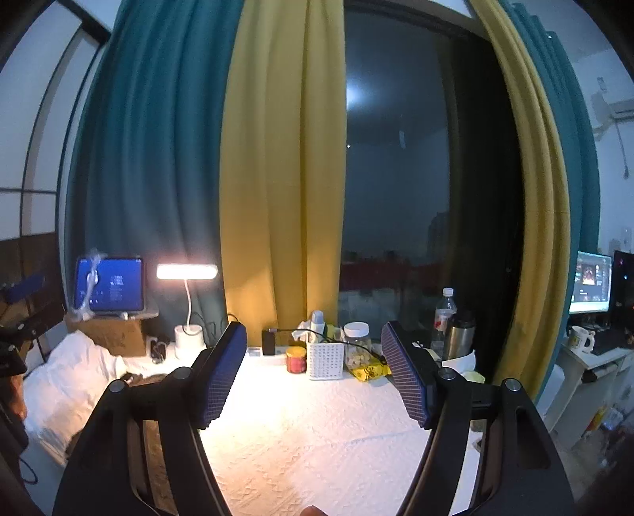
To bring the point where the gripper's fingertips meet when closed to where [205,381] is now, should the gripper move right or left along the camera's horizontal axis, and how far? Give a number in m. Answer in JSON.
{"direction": "left", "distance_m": 0.038}

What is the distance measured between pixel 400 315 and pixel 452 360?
487 millimetres

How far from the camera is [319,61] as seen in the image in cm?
49.3

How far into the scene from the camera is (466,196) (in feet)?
2.95

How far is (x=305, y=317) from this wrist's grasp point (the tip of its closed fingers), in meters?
0.60

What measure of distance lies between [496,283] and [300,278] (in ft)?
2.62

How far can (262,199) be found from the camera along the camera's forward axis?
0.56 meters

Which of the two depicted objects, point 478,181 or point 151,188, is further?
point 478,181

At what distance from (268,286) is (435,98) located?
111.6 cm

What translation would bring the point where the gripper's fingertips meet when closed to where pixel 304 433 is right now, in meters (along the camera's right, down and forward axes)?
(-0.020, 0.308, 0.266)

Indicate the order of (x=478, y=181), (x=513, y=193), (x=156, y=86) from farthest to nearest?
(x=478, y=181) → (x=513, y=193) → (x=156, y=86)

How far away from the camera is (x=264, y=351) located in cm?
65.5

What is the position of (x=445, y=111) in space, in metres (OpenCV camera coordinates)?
(0.629, -0.706, 0.891)

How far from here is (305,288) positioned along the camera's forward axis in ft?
2.24

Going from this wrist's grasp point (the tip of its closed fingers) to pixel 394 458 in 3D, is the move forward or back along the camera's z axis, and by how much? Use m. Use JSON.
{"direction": "forward", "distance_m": 0.183}

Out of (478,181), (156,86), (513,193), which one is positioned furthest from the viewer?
(478,181)

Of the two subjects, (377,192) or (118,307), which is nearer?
(118,307)

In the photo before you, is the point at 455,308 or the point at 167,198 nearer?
the point at 167,198

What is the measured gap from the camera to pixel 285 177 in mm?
618

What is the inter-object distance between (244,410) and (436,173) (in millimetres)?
1113

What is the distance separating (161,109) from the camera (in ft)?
1.59

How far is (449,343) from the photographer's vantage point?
1.867ft

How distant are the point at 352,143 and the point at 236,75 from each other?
491 mm

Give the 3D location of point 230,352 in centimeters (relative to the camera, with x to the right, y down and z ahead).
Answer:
(-3.5, 3.9, 9.2)

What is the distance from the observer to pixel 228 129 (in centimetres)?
55.3

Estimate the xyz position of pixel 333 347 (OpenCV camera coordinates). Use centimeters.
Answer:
(4.9, 22.0, 57.7)

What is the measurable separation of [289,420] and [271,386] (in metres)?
0.13
